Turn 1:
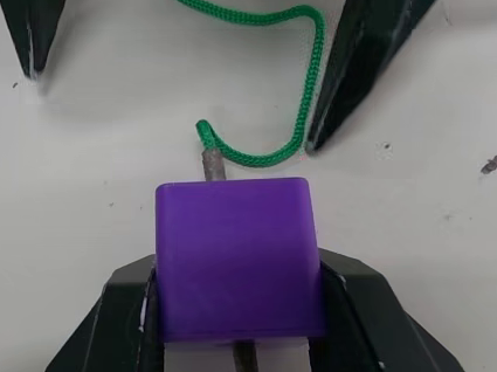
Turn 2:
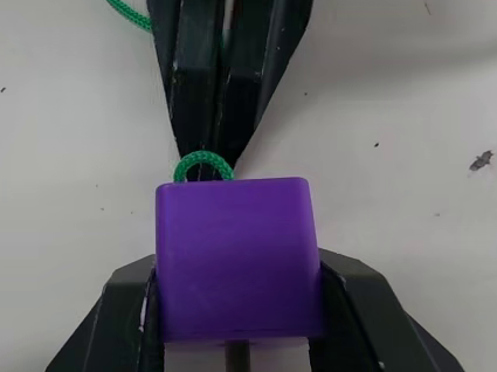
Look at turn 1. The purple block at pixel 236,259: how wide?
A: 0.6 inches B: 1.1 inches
B
